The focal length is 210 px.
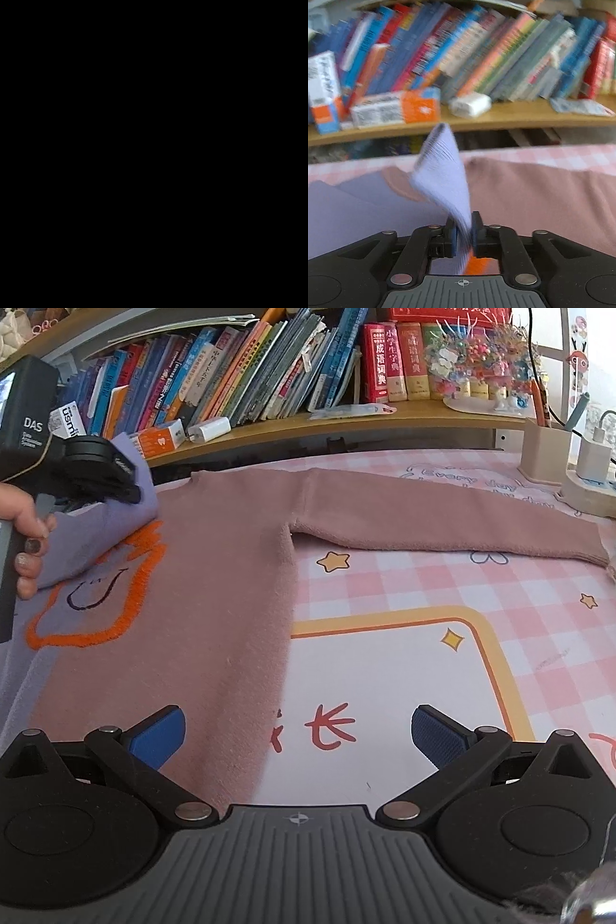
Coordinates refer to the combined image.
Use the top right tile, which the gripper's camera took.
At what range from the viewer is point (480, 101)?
1.213 ft

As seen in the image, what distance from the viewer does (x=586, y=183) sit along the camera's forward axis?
11.04 inches

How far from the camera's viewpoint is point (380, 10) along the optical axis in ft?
0.93

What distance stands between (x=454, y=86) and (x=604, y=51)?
0.34m

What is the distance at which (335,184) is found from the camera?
12.02 inches

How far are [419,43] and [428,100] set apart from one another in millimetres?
101

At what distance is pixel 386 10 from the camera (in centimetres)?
28.1

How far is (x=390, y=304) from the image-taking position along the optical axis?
1.80 inches

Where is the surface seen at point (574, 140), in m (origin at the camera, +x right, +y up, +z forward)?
(0.255, 0.034, 0.435)

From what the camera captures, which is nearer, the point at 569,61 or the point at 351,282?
the point at 351,282

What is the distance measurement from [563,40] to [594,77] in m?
0.13

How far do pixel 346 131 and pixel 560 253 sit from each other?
0.38m

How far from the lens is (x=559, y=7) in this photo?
364 mm

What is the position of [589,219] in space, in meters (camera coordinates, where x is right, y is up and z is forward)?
(0.157, -0.079, 0.220)

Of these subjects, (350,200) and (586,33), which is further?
(586,33)

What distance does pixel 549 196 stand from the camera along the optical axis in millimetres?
256
